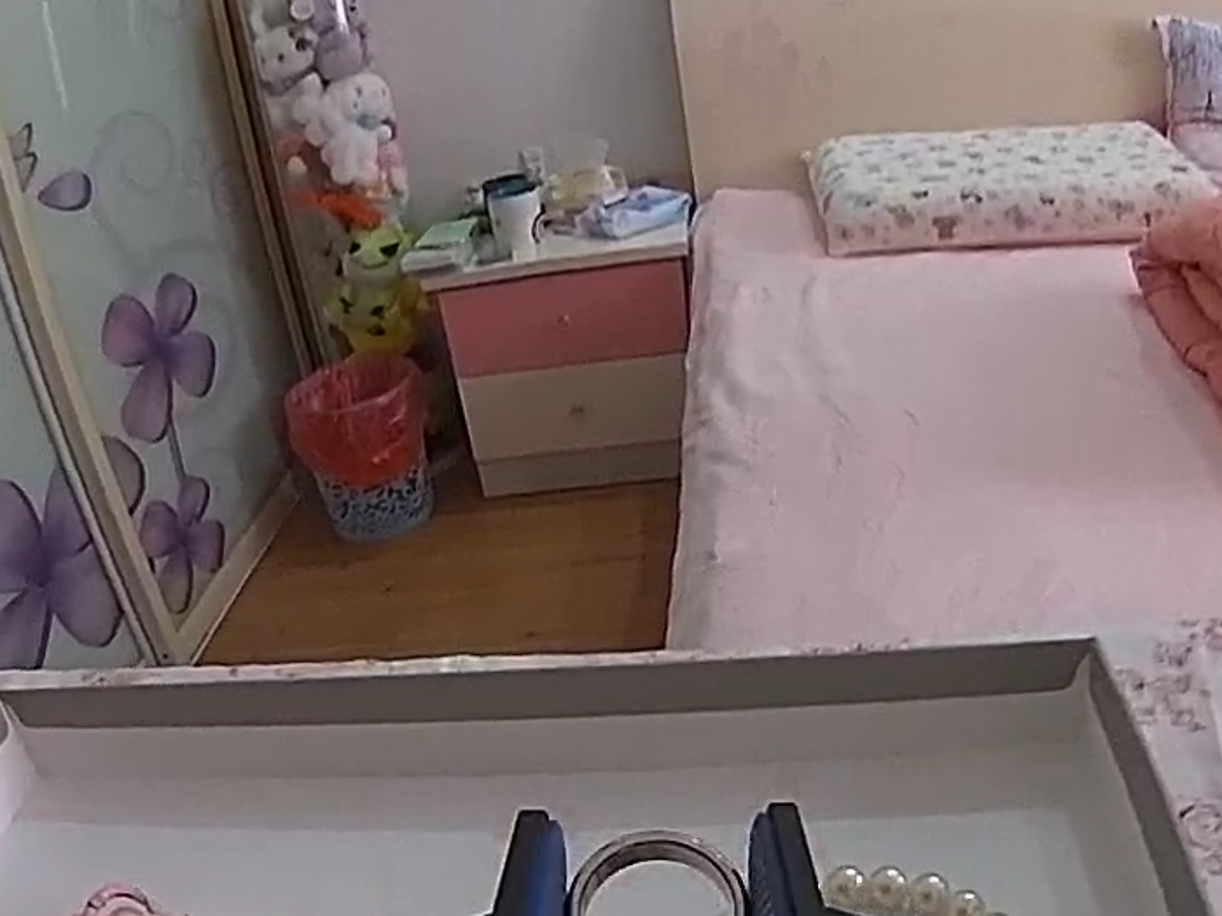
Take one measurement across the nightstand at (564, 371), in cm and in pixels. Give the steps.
Actual size ≈ 46.0 cm
Edges: (552, 237), (576, 487)
Apparent size = √((576 - 552)² + (487 - 237)²) = 251 px
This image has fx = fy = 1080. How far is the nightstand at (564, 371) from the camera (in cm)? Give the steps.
Distance = focal length · actual size / apparent size = 1080 · 46.0 / 251 = 197.9 cm
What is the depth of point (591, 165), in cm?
193.5
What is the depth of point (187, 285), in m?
1.754
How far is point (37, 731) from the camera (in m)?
0.296
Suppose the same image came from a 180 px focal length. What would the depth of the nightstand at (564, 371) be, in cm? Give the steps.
Distance = focal length · actual size / apparent size = 180 · 46.0 / 251 = 33.0 cm
